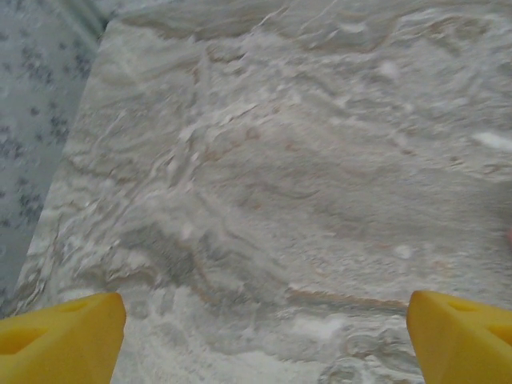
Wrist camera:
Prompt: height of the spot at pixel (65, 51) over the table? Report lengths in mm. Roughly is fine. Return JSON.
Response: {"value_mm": 15}

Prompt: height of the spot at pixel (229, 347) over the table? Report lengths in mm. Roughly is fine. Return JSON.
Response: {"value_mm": 0}

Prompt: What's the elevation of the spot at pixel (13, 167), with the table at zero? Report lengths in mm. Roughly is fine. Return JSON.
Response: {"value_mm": 22}

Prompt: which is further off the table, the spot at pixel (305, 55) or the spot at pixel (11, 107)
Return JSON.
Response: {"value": "spot at pixel (11, 107)"}

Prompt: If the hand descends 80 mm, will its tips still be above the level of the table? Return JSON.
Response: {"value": true}

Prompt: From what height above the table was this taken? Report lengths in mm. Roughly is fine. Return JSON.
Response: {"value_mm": 244}

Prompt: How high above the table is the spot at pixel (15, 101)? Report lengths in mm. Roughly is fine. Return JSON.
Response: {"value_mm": 44}

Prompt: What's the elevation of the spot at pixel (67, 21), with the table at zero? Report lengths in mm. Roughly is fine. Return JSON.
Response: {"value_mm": 27}

